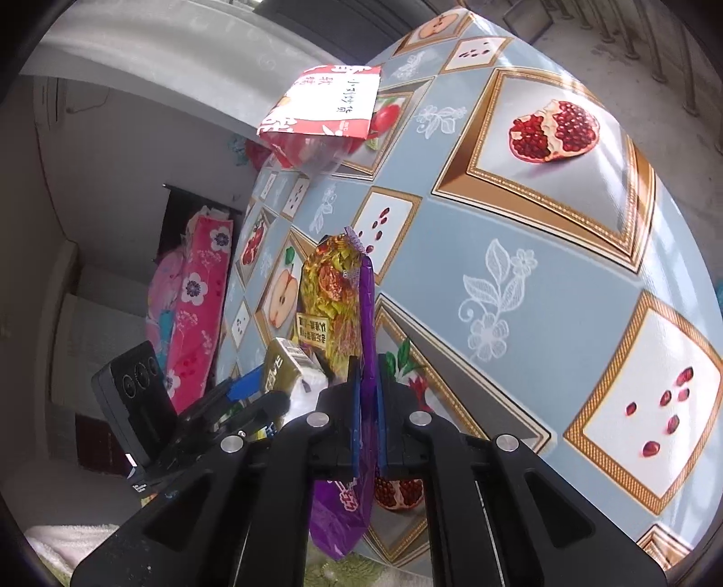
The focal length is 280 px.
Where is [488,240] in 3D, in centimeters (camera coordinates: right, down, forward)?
(7.5, -3.7, 15.8)

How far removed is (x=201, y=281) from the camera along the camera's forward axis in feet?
6.297

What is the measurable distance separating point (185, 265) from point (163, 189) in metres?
0.719

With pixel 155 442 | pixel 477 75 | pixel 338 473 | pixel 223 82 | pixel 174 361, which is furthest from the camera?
pixel 174 361

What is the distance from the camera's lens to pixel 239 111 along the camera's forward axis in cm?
66.0

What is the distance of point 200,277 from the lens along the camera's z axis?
1925mm

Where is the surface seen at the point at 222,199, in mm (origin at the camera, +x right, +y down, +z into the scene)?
(-1287, -877, 2074)

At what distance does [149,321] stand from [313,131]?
2.612 m

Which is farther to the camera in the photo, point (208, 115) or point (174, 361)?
point (174, 361)

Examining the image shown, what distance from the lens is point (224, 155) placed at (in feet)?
5.329

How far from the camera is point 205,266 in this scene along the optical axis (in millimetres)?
1973

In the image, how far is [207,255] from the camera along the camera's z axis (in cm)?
201.1

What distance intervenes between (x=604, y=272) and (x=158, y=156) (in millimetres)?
2396

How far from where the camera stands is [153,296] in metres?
2.054

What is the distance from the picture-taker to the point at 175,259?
7.117 feet

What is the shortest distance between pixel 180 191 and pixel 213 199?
317mm

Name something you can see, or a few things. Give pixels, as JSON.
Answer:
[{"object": "purple noodle wrapper", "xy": [337, 289]}]

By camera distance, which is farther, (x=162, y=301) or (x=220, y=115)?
(x=162, y=301)
